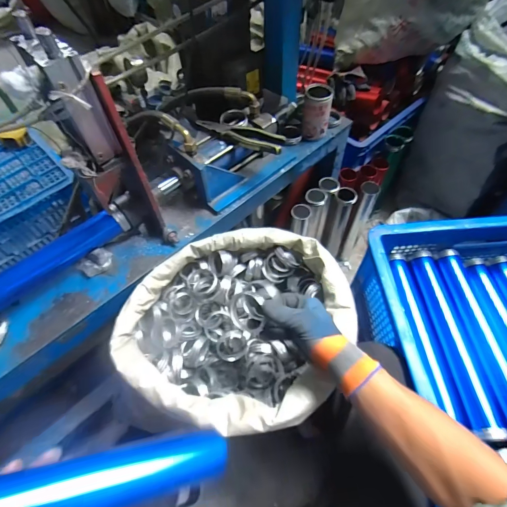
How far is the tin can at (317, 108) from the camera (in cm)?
75.7
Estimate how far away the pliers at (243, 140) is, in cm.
65.2
